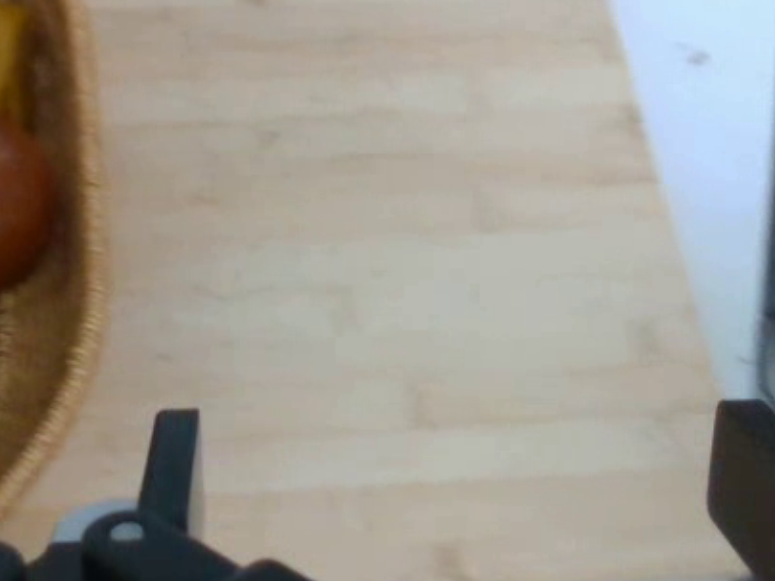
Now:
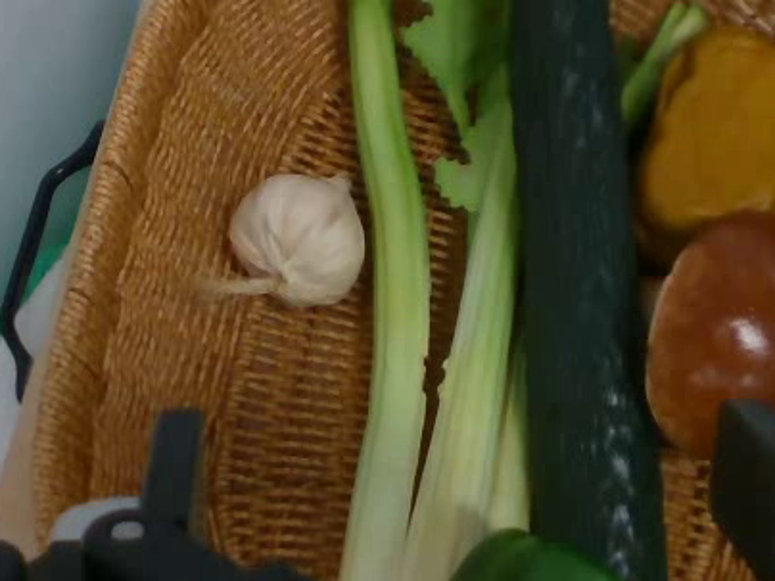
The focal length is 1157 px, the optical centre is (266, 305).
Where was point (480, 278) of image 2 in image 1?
out of view
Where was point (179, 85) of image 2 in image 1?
out of view
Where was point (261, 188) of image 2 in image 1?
out of view
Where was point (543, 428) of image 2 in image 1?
out of view
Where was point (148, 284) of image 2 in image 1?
out of view
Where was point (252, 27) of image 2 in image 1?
out of view
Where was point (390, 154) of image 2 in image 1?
out of view
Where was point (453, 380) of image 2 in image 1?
out of view
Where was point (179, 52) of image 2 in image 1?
out of view
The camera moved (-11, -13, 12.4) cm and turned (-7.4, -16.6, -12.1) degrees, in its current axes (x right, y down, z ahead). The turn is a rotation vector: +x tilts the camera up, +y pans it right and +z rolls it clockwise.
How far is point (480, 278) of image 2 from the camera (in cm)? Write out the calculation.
In image 1: out of view, so can't triangulate
Depth ~ 40.2 cm
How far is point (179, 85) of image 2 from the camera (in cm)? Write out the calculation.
In image 1: out of view, so can't triangulate
Depth ~ 42.8 cm
